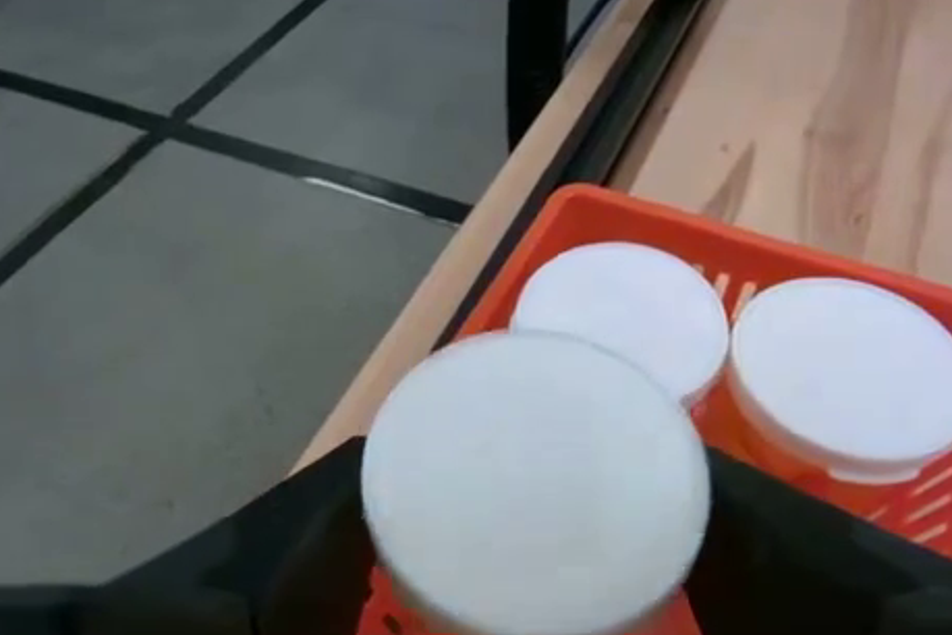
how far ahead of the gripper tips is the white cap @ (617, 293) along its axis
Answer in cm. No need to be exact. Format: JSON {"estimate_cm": 4}
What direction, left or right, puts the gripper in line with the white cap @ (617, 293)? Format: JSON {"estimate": "right"}
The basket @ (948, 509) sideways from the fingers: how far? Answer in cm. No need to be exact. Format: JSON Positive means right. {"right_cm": 8}
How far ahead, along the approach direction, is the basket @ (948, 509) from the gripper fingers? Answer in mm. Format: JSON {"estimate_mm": 15}
